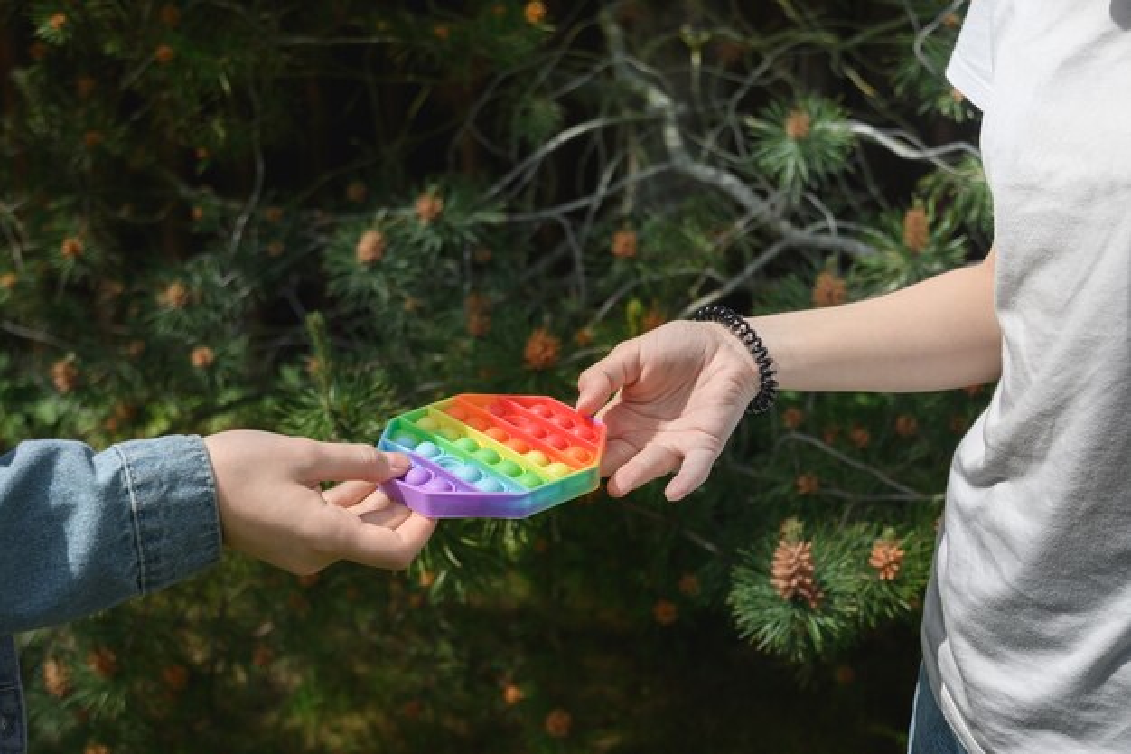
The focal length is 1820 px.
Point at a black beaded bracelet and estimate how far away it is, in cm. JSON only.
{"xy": [752, 348], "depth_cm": 105.4}
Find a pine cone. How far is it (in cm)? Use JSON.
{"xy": [795, 574], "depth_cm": 128.2}
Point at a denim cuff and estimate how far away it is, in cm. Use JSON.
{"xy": [170, 508], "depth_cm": 92.7}
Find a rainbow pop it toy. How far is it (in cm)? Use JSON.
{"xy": [494, 456], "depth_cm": 107.3}
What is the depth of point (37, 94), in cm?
154.4
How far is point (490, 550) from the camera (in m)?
1.345
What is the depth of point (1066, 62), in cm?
89.0
